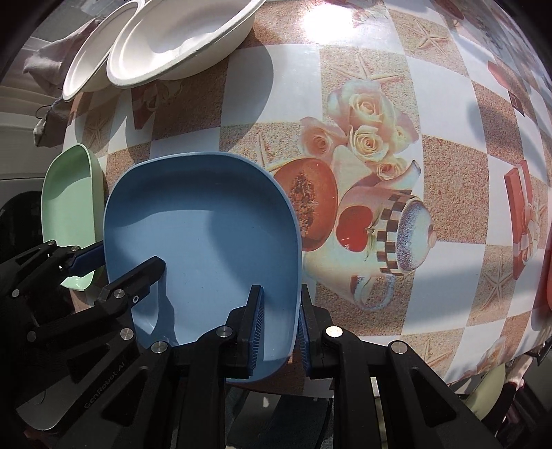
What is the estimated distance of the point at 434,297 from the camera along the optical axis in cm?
15.4

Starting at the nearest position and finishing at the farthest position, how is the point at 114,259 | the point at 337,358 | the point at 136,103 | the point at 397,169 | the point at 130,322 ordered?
the point at 337,358, the point at 130,322, the point at 114,259, the point at 397,169, the point at 136,103

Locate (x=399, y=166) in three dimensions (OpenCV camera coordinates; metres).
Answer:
(0.099, -0.056, 0.147)

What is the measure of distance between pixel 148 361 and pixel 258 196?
0.099m

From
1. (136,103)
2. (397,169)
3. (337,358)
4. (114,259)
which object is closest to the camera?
(337,358)

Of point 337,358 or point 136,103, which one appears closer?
point 337,358

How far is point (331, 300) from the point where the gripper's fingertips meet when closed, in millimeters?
62

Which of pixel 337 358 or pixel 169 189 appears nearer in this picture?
pixel 337 358

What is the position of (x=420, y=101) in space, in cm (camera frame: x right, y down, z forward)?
(13.0, -12.3, 13.3)

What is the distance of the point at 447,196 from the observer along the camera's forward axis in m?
0.142

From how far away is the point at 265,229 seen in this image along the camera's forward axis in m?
0.124

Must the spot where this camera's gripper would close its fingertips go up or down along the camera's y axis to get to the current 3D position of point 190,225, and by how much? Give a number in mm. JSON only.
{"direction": "up", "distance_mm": 44}

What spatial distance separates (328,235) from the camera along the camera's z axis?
0.164 m

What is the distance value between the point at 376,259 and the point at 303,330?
0.346 ft

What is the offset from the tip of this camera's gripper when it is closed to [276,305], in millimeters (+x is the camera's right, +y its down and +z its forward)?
(-2, 6, -4)

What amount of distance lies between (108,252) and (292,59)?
225 millimetres

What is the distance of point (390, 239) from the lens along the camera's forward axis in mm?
156

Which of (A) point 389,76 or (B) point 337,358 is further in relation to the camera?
(A) point 389,76

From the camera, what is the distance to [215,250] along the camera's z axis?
0.434 ft

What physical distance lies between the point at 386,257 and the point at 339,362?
12.1 centimetres

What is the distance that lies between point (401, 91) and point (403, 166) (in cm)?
7.5

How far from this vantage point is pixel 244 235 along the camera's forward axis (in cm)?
12.8

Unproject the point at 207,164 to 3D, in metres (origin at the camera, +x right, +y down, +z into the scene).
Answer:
(-0.040, -0.041, 0.112)

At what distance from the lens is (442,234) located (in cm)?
14.7

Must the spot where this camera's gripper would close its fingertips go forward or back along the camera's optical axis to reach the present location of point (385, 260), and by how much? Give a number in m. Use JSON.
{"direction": "forward", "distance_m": 0.029}

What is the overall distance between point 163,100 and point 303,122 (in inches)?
6.16

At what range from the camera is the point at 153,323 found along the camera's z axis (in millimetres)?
140
